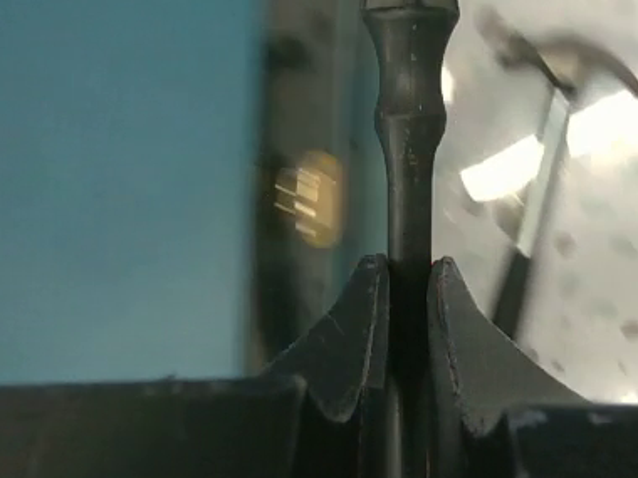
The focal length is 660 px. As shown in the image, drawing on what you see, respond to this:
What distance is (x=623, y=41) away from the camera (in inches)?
13.16

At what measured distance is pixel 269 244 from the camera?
10.61 inches

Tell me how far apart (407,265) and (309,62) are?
0.579 ft

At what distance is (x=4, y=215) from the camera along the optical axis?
0.312m

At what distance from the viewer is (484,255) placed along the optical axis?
0.377 m

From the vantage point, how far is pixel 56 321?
302mm

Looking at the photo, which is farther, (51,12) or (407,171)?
(51,12)

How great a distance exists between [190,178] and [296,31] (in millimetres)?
74

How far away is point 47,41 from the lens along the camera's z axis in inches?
11.64

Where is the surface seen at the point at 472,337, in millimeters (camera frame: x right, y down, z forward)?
(22, 14, 95)

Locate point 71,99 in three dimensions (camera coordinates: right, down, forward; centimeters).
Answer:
(-10.3, -5.9, 29.2)

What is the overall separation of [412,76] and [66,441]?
0.106 metres

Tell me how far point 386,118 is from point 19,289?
23.4cm

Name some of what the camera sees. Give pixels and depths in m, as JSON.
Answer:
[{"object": "hammer", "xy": [546, 140], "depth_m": 0.357}]

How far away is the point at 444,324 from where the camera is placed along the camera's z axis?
0.331ft

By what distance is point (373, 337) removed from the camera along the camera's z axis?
0.097m

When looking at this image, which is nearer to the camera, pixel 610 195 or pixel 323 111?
pixel 323 111

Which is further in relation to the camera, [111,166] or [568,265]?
[568,265]
